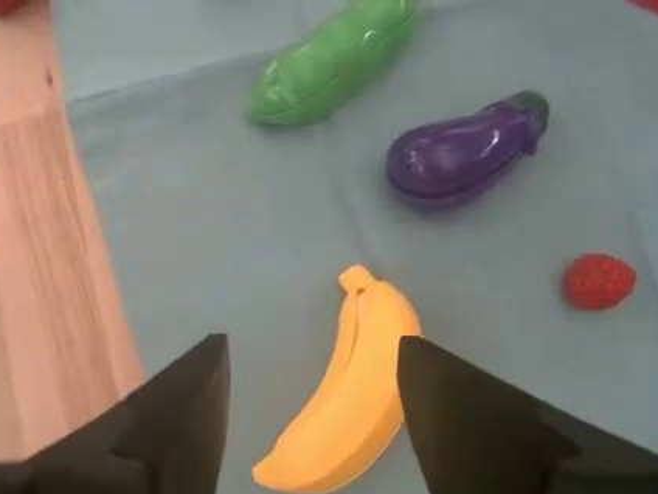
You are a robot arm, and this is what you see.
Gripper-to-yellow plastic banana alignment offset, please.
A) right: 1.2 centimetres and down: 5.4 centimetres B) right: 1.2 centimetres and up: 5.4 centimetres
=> A) right: 1.2 centimetres and down: 5.4 centimetres
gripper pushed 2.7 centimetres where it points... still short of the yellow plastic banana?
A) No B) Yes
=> B) Yes
